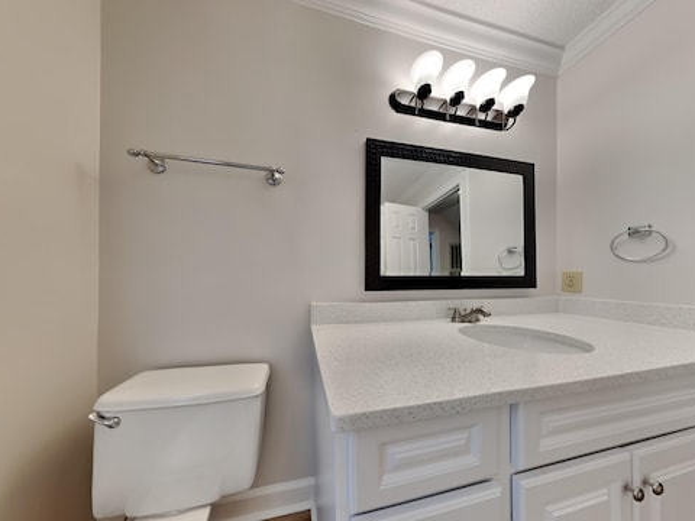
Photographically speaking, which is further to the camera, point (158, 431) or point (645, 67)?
point (645, 67)

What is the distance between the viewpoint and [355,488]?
44cm

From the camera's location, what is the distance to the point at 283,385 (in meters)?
1.02

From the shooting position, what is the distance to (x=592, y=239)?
4.33 feet

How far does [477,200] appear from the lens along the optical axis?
51.1 inches

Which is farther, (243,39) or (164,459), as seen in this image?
(243,39)

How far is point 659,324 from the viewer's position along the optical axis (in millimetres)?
1093

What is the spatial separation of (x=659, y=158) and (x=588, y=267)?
1.54 feet

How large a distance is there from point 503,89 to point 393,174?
724 millimetres

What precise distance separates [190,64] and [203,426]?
3.75 feet

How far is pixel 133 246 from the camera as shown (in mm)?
861

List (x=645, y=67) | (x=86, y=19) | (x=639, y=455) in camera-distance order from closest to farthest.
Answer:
(x=639, y=455) → (x=86, y=19) → (x=645, y=67)

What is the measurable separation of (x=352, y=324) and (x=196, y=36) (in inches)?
45.8

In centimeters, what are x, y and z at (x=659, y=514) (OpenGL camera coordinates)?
(67, -55, -65)

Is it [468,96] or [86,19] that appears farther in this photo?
[468,96]

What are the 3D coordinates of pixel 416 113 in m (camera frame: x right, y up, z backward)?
(0.28, 0.62, -1.20)

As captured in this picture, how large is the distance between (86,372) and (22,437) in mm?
202

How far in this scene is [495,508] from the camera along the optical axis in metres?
0.52

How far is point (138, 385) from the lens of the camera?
0.74m

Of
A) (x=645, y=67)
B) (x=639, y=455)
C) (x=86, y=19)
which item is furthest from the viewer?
(x=645, y=67)

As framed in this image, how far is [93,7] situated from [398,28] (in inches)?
42.4

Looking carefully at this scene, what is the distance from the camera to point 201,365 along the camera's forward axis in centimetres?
92

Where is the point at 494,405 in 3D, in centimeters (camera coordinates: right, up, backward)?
(25, -25, -50)
